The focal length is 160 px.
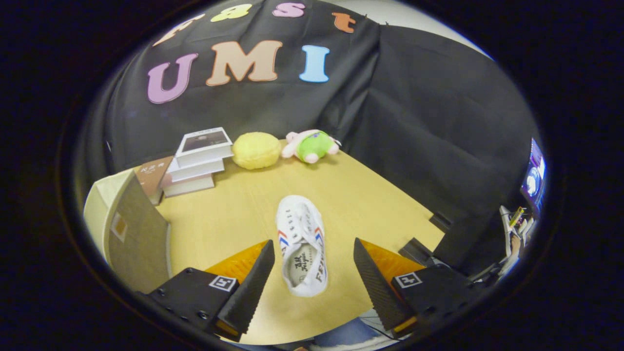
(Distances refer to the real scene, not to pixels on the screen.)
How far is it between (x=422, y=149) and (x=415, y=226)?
2.326 feet

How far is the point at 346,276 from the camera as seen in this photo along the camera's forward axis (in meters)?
0.233

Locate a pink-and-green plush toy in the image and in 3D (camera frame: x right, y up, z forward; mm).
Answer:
(311, 145), at (-17, 151, 559)

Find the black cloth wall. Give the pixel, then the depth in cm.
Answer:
[429, 126], 73.0 cm

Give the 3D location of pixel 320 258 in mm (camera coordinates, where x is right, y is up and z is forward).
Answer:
(6, -131, 213)

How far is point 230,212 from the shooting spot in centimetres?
34.3

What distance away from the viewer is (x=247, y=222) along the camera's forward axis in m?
0.327

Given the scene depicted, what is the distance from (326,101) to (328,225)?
897 millimetres

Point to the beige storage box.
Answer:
(129,229)

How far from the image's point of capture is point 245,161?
480 millimetres

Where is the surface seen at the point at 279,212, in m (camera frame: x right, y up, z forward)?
(-0.072, -0.070, 0.301)

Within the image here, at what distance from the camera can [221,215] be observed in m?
0.329

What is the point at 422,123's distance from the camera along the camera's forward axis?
755 millimetres

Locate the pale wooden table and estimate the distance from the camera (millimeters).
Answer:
(370,204), 420 millimeters

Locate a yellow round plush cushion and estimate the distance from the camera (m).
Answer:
(256, 150), 0.482 m

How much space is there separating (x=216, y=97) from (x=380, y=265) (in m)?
0.974

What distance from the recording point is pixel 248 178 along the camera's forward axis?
18.69 inches

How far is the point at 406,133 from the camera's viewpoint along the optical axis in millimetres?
865

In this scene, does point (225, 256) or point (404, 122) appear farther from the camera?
point (404, 122)

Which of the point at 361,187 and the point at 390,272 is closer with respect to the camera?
the point at 390,272

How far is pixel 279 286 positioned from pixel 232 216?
0.711 ft

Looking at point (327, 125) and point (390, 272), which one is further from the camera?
point (327, 125)
